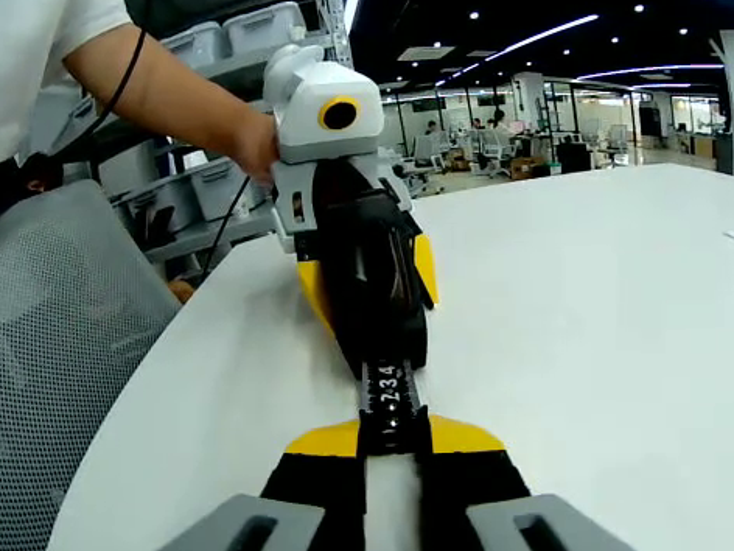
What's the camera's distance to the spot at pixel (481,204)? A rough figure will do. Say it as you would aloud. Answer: eighteen inches
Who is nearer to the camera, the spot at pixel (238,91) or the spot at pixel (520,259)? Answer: the spot at pixel (520,259)
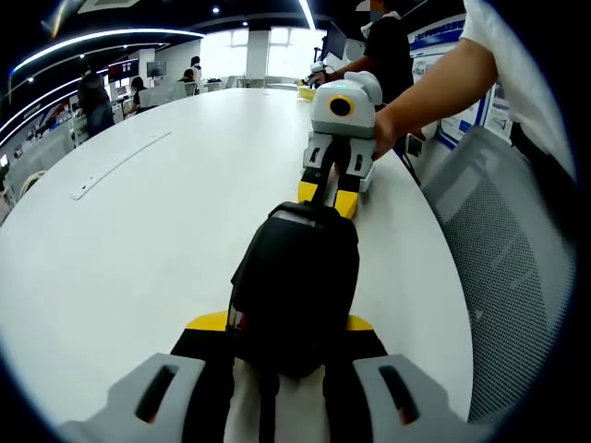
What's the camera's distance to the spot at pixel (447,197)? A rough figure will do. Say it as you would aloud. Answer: ten inches
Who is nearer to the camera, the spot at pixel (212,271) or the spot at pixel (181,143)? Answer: the spot at pixel (212,271)
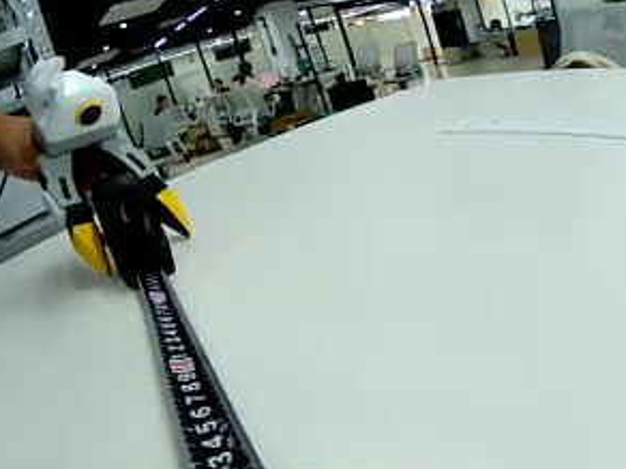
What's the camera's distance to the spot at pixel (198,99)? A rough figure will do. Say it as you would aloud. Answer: two hundred twenty inches
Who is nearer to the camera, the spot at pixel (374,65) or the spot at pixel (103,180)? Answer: the spot at pixel (103,180)
